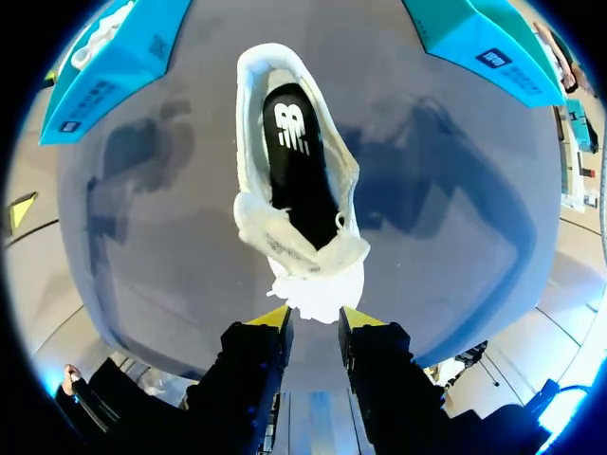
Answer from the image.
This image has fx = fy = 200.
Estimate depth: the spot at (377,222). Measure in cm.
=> About 24.8 centimeters from the camera.
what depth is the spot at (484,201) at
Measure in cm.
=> The spot at (484,201) sits about 24.8 centimeters away.
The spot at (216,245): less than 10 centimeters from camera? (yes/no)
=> no
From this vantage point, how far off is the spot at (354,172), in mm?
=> It's about 117 millimeters away.
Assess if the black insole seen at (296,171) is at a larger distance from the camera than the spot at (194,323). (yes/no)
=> no
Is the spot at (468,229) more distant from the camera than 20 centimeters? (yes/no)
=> yes
